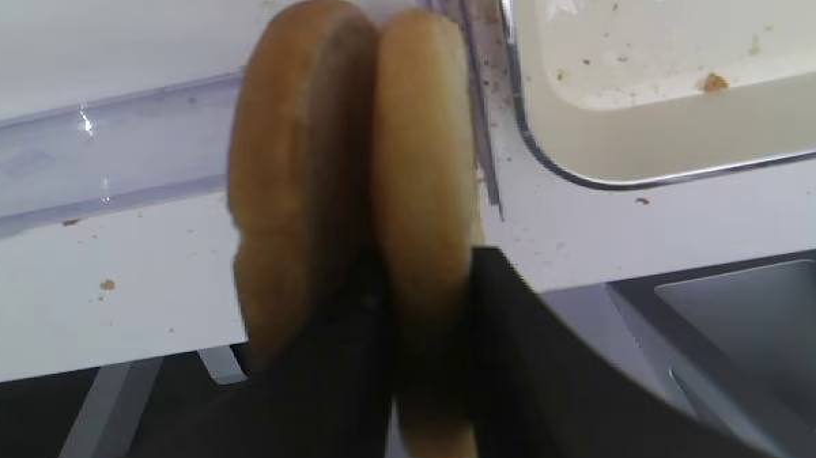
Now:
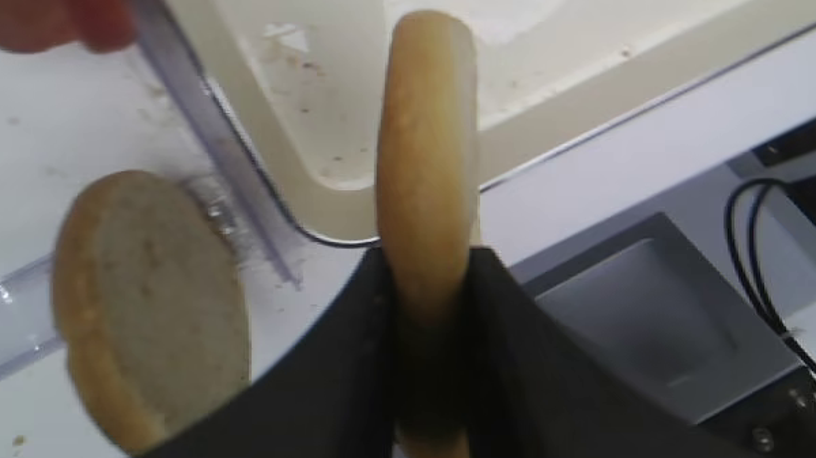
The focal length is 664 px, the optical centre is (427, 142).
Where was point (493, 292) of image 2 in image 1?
on the gripper
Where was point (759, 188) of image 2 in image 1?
out of view
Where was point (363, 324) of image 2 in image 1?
on the gripper
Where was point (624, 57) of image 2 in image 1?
out of view
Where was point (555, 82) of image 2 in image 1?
out of view
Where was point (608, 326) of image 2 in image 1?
[737, 344]
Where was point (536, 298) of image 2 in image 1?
[654, 286]
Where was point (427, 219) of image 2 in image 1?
moved
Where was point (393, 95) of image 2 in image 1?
moved
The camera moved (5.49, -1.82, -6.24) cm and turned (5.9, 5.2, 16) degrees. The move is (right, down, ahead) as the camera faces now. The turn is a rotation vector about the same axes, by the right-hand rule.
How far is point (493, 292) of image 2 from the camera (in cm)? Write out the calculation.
Match in image 1: it moves with the camera, so can't triangulate
Depth by eye: about 9.7 cm
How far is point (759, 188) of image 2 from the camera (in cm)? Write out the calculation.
Match in image 1: out of view, so can't triangulate
Depth by eye: about 47.3 cm
